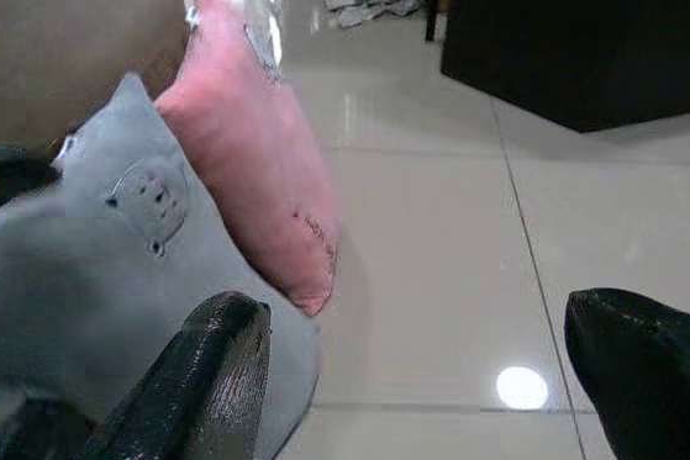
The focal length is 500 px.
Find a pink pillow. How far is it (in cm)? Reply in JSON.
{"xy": [252, 153], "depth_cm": 53.3}
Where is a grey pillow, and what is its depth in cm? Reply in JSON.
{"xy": [99, 264], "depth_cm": 36.5}
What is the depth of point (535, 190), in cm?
91.5
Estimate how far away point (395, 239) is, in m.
0.83
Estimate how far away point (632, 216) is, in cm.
88.1
